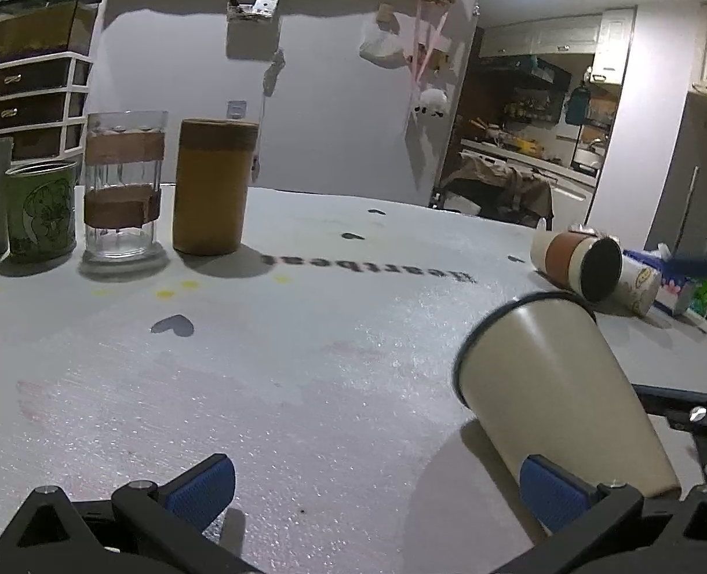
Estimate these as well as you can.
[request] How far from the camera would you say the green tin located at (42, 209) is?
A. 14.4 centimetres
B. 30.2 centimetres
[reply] B
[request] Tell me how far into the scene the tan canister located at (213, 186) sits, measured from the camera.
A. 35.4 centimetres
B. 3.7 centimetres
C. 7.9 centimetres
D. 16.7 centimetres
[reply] A
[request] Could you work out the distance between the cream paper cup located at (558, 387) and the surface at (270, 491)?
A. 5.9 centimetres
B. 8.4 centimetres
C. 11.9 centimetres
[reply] C
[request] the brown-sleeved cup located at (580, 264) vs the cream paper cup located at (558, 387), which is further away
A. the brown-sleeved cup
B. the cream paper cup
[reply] A
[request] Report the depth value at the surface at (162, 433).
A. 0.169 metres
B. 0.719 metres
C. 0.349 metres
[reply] A
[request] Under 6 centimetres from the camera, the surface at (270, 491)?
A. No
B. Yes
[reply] A
